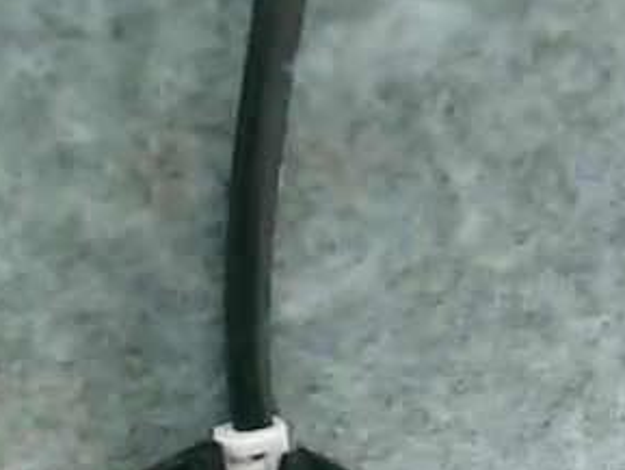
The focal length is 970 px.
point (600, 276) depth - 5 inches
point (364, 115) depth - 5 inches
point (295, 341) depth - 5 inches
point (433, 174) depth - 5 inches
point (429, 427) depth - 5 inches
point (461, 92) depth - 5 inches
